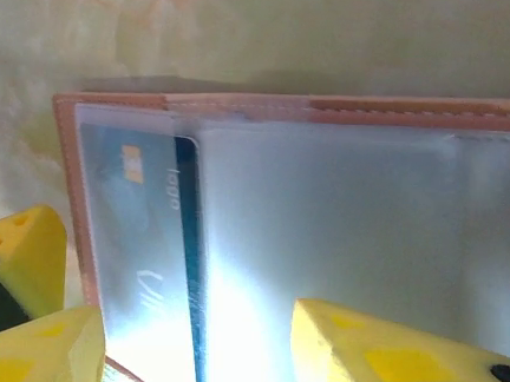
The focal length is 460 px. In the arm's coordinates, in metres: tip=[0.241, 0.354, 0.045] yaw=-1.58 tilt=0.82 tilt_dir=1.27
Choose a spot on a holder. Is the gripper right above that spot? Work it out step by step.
Holder: pixel (327, 110)
Going straight down, the gripper lands at: (279, 272)
Gap right in the image ≈ 0.011 m
Gap up in the image ≈ 0.040 m
Image right, in the arm's axes = (cos(yaw), sin(yaw)) = (cos(-1.58), sin(-1.58)) = (-0.009, -1.000)
Image up, in the arm's axes = (-sin(yaw), cos(yaw)) = (1.000, -0.009)
Move = gap right · image right + gap up · image up = 0.011 · (-0.009, -1.000) + 0.040 · (1.000, -0.009) = (0.040, -0.011) m
New position = tip + move = (0.241, 0.354) + (0.040, -0.011) = (0.281, 0.343) m
Length of the move = √(0.040² + (-0.011)²) = 0.041 m
Lined up (within 0.02 m)? 0.041 ≥ 0.02, so no
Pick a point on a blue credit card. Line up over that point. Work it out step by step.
Blue credit card: pixel (125, 215)
Going straight down, the gripper lands at: (279, 272)
Gap right in the image ≈ -0.057 m
Gap up in the image ≈ 0.000 m
Image right, in the arm's axes = (cos(yaw), sin(yaw)) = (cos(-1.58), sin(-1.58)) = (-0.009, -1.000)
Image up, in the arm's axes = (-sin(yaw), cos(yaw)) = (1.000, -0.009)
Move = gap right · image right + gap up · image up = -0.057 · (-0.009, -1.000) + 0.000 · (1.000, -0.009) = (0.001, 0.057) m
New position = tip + move = (0.241, 0.354) + (0.001, 0.057) = (0.242, 0.411) m
Length of the move = √(0.001² + 0.057²) = 0.057 m
Lined up before moving (within 0.02 m)? 0.057 ≥ 0.02, so no
